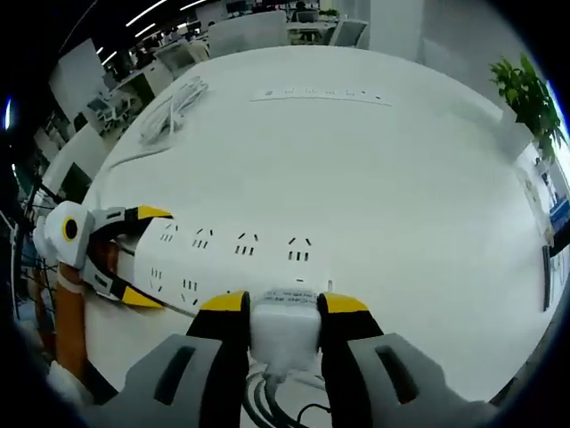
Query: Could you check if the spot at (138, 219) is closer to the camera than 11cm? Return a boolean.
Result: false
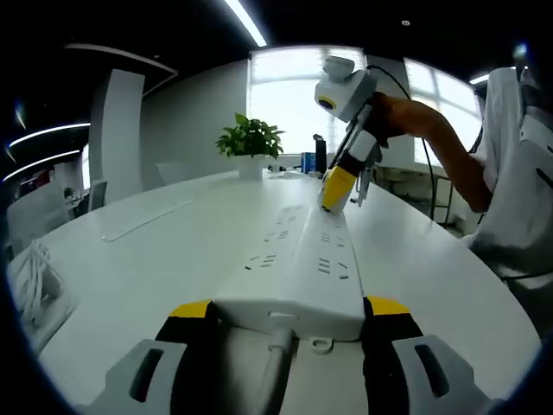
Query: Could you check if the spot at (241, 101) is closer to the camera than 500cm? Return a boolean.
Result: true
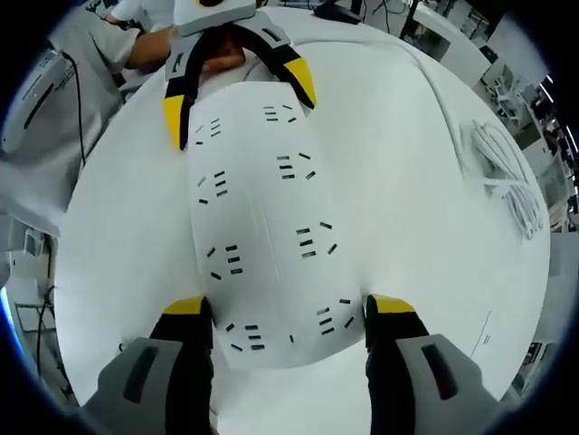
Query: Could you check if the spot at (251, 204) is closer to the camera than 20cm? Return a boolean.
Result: true
